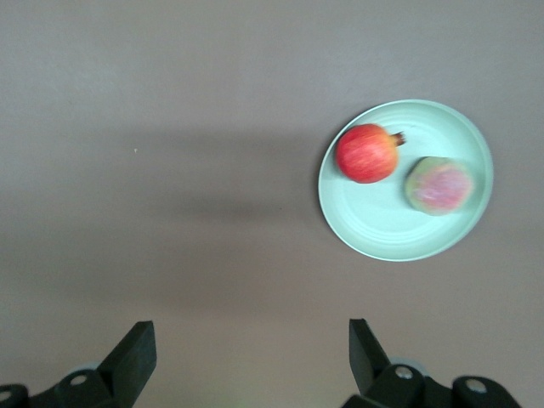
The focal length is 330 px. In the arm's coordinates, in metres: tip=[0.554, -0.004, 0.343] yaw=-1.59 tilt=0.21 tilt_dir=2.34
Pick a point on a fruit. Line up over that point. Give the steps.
Fruit: pixel (367, 155)
Where the gripper would land: (298, 185)
Error right in the picture ≈ 0.090 m
Error up in the picture ≈ 0.052 m
Picture right, in the arm's axes = (cos(yaw), sin(yaw)) = (cos(-1.59), sin(-1.59)) = (-0.019, -1.000)
Picture up, in the arm's axes = (-sin(yaw), cos(yaw)) = (1.000, -0.019)
Move = error right * picture right + error up * picture up = 0.090 * (-0.019, -1.000) + 0.052 * (1.000, -0.019) = (0.050, -0.091) m
Goal = tip + move = (0.554, -0.004) + (0.050, -0.091) = (0.604, -0.095) m
Length of the move = sqrt(0.050^2 + (-0.091)^2) = 0.104 m
Lined up already (within 0.02 m)? 0.104 >= 0.02, so no
